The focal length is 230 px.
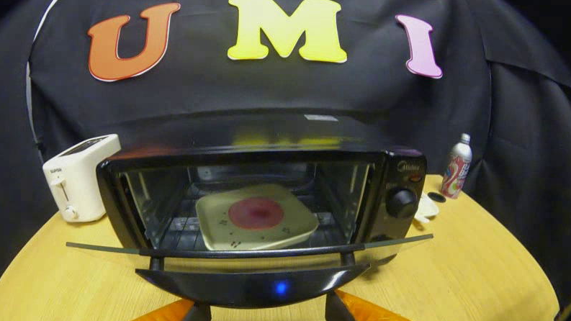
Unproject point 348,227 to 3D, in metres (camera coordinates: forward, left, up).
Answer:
(0.240, -0.071, -0.082)

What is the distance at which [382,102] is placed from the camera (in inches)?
24.19

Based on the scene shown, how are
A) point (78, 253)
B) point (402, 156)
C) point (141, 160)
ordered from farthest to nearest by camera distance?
point (78, 253) > point (402, 156) > point (141, 160)

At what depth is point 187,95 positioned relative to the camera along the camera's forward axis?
1.723 ft

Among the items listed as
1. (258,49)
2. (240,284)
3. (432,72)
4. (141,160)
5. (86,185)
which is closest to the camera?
(240,284)

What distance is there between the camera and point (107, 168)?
16.1 cm

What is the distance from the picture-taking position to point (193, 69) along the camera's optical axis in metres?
0.51

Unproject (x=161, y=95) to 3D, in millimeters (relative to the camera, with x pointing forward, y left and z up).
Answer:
(511, 308, 205)

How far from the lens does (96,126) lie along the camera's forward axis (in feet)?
1.60

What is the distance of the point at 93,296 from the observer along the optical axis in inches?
6.69

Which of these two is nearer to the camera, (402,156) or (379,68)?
(402,156)

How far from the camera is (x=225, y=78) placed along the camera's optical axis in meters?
0.53

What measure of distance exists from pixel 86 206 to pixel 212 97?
402mm

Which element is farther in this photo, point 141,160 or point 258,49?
point 258,49

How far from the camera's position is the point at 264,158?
17.9 centimetres

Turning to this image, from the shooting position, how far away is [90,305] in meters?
0.15

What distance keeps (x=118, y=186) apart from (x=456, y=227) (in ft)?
1.74

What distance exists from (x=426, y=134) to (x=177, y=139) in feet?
2.42

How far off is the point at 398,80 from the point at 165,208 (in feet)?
2.29

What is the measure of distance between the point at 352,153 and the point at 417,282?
221 millimetres

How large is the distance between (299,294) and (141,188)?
203mm

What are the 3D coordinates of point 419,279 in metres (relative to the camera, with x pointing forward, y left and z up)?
(0.231, -0.186, -0.169)

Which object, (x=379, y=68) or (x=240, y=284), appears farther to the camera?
(x=379, y=68)
